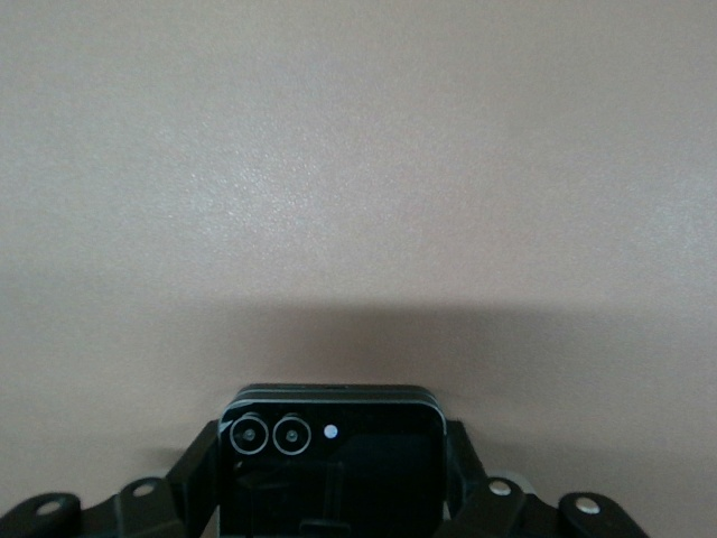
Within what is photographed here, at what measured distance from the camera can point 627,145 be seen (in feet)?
0.483

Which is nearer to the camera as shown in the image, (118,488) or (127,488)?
(127,488)

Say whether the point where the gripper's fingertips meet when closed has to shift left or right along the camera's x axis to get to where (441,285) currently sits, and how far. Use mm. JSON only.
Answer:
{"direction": "right", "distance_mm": 38}

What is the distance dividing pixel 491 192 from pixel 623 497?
0.118 meters

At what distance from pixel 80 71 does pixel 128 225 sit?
5.3 centimetres

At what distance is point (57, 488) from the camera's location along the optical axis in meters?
0.150

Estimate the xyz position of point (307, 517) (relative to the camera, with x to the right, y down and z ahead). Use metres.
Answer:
(-0.017, 0.075, 0.133)

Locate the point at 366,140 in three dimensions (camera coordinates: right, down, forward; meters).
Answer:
(0.002, -0.045, 0.146)

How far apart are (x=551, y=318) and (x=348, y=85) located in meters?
0.105

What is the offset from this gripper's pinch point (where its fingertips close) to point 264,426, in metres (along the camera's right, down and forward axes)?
(-0.020, -0.015, -0.031)

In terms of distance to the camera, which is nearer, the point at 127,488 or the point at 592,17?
the point at 127,488

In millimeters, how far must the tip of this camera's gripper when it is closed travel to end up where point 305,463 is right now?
32

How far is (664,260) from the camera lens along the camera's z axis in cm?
14.9

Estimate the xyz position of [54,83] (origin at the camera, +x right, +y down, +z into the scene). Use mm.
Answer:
(-103, -63, 143)

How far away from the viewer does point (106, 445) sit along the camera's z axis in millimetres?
149

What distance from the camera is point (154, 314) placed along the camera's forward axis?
147mm

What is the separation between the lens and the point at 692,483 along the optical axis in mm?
153

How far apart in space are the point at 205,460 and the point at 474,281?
0.337 feet

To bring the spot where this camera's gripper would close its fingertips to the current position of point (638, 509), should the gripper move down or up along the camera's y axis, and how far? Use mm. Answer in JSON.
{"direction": "down", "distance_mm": 21}

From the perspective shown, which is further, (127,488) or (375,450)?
(375,450)

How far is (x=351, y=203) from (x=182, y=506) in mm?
101

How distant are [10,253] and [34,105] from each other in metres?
0.050

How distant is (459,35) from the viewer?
0.145 metres

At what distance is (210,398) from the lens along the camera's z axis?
5.86 inches

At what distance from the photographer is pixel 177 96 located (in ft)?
0.473
